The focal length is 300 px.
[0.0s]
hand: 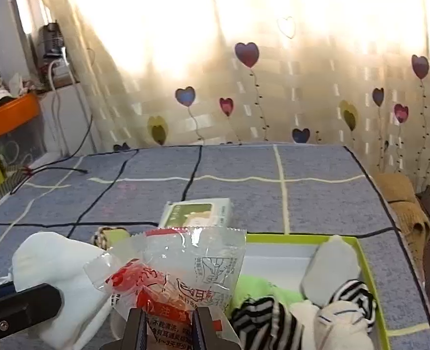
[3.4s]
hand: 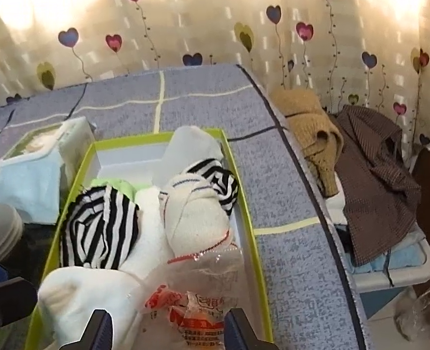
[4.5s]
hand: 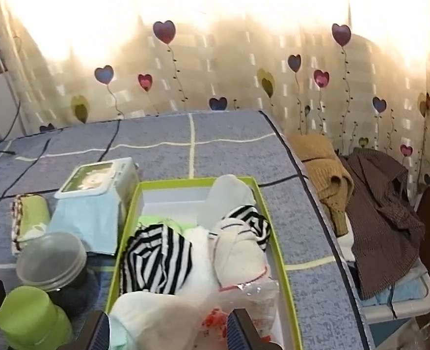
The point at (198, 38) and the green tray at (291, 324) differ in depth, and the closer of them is the green tray at (291, 324).
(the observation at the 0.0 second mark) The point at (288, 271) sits 0.34 m from the camera.
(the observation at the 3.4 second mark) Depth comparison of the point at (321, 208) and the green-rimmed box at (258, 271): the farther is the point at (321, 208).
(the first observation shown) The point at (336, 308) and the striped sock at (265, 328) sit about 0.06 m from each other.
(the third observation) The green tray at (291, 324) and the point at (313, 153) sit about 0.50 m from each other.
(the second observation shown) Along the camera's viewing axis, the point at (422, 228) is 0.81 m out.
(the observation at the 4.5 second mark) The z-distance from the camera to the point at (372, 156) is 0.86 m.
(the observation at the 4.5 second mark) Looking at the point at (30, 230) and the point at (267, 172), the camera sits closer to the point at (30, 230).
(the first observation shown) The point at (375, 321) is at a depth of 0.24 m.
